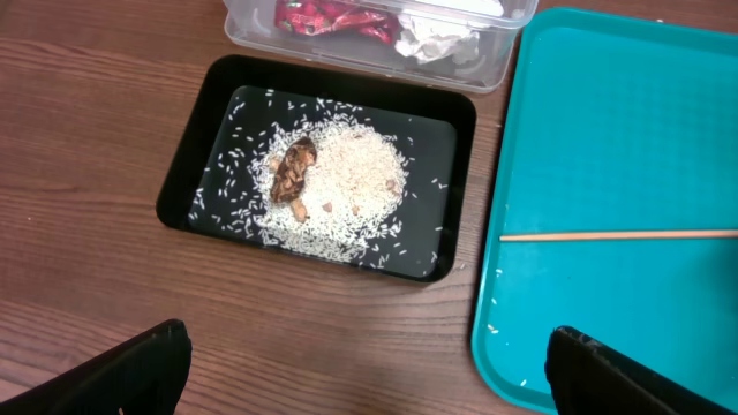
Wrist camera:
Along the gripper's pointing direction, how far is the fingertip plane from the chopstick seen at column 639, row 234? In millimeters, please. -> 235 millimeters.
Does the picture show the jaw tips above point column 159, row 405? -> Yep.
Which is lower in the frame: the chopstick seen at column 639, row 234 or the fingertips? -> In the frame, the fingertips appear lower than the chopstick seen at column 639, row 234.
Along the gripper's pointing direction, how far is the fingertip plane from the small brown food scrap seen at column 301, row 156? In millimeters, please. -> 282 millimeters.
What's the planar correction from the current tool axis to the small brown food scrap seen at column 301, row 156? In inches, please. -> It's 2.6 inches to the left and 1.7 inches down in the gripper's frame.
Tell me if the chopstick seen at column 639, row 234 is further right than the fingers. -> Yep
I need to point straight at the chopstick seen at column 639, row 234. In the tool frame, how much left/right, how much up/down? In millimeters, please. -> To line the gripper up with the chopstick seen at column 639, row 234 in its own frame, it should move 255 millimeters to the right and 105 millimeters down.
